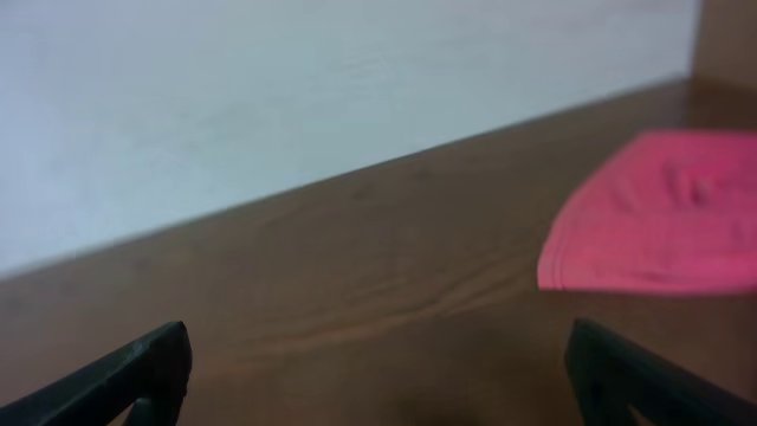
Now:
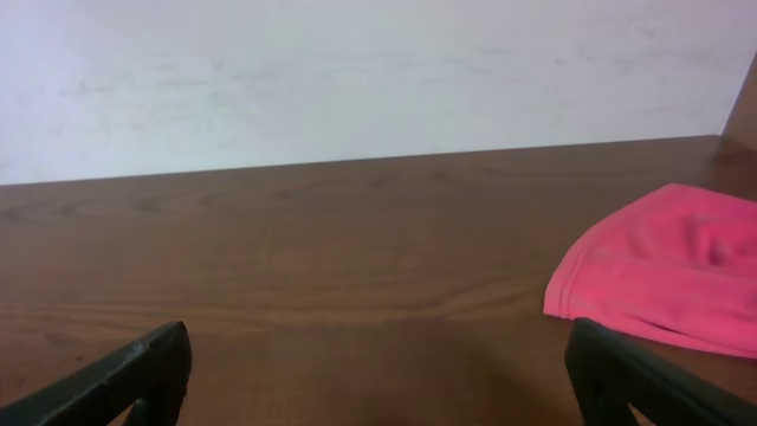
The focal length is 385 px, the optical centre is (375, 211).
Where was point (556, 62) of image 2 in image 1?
[508, 39]
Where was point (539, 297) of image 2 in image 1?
[533, 274]
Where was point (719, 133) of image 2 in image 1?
[687, 74]
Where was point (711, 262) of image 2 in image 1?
[694, 202]
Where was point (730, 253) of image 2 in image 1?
[711, 190]
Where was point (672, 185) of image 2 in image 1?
[646, 134]
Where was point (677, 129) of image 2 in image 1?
[642, 78]
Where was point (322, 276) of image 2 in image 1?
[320, 297]
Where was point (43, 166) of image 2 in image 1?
[38, 246]
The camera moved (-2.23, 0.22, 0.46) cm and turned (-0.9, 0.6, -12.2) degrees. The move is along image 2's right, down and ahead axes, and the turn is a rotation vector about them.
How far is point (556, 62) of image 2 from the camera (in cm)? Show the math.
Match in image 1: (508, 39)
Lens distortion: small
Without the rotation = (508, 39) rotated by (0.9, -0.6, 12.2) degrees = (538, 64)
Shift in x = 538 − 556 = -18 px
Pixels from centre = 538 − 375 = 163 px
Depth = (focal length × move right − pixels from centre × move ahead) ÷ shift = (385 × (-2.23) − 163 × 0.46) ÷ (-18) = (-858.55 − 74.98) ÷ (-18) = -933.53 ÷ (-18) = 51.9 cm
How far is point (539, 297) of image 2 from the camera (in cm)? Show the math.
Match in image 1: (533, 274)
Lens distortion: small
Without the rotation = (533, 274) rotated by (0.9, -0.6, 12.2) degrees = (512, 299)
Shift in x = 512 − 539 = -27 px
Pixels from centre = 512 − 375 = 137 px
Depth = (focal length × move right − pixels from centre × move ahead) ÷ shift = (385 × (-2.23) − 137 × 0.46) ÷ (-27) = (-858.55 − 63.02) ÷ (-27) = -921.57 ÷ (-27) = 34.1 cm
